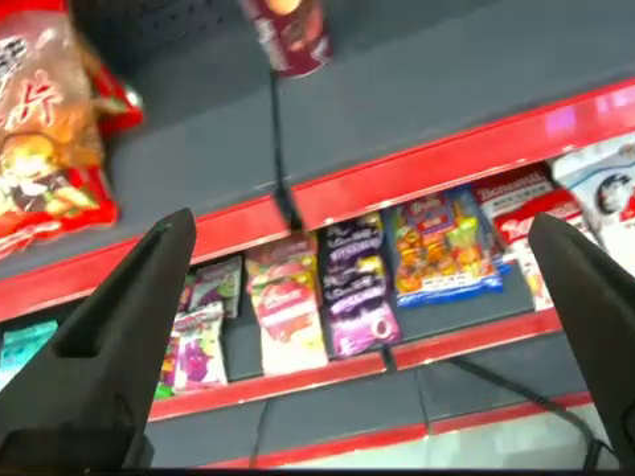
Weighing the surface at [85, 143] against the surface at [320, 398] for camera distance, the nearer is the surface at [85, 143].
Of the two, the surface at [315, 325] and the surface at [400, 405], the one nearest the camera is the surface at [315, 325].
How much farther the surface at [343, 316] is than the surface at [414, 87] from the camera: 34.6 centimetres.
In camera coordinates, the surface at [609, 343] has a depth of 8.9 centimetres.
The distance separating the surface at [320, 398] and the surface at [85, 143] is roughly 82.3 centimetres.
